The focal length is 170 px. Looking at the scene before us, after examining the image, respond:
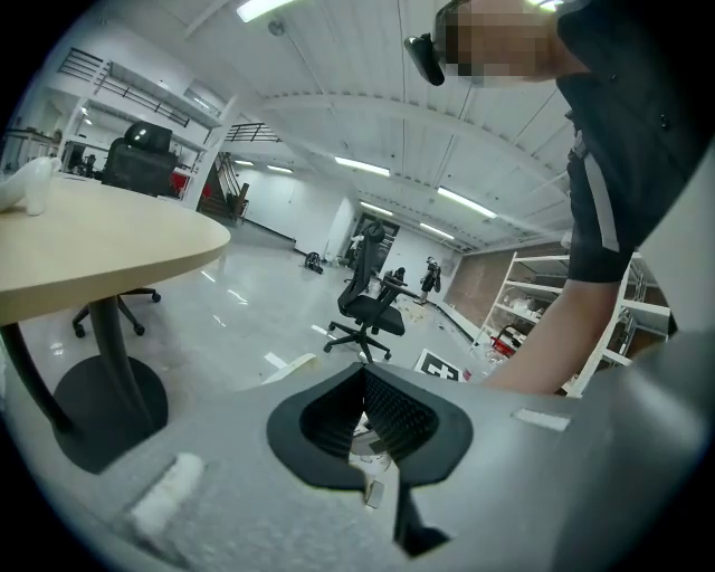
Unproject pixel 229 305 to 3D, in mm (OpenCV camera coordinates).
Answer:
(-1158, 217, 1264)

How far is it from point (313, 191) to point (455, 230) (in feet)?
15.714

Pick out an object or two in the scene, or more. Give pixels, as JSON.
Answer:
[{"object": "table", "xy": [102, 240]}]

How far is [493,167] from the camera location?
1.889m

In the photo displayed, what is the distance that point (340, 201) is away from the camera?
4778mm

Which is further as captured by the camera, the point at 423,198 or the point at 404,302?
the point at 404,302

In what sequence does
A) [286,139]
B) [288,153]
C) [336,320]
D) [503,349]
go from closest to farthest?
[503,349] → [336,320] → [286,139] → [288,153]

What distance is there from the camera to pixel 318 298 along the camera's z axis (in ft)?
7.851

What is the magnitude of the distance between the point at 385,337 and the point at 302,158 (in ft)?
15.612

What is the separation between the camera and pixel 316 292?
2644 millimetres

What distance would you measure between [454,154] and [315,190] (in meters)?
4.039

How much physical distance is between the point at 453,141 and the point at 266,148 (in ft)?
17.049

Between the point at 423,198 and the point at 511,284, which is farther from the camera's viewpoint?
the point at 423,198

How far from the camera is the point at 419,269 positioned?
576.8 cm

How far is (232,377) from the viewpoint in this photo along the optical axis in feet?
2.313

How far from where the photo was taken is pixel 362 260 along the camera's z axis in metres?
1.240

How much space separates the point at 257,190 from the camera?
16.591 feet

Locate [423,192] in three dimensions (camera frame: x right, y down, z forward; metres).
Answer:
(1.493, -2.088, 3.573)
